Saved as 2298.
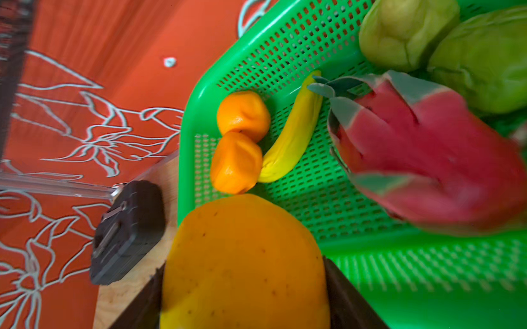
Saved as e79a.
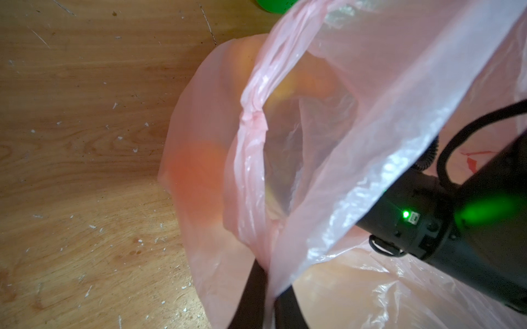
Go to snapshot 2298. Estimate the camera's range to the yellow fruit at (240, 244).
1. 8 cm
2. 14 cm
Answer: 1
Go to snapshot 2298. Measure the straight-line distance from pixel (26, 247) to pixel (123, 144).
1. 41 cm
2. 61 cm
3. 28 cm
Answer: 1
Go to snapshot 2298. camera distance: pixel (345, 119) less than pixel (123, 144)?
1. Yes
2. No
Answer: 1
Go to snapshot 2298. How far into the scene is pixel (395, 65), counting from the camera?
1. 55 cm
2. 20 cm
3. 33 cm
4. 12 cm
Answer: 2
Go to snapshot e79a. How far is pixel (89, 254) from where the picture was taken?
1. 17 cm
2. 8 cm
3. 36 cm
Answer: 1
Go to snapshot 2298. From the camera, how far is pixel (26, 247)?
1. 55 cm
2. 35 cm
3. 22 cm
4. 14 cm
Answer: 1
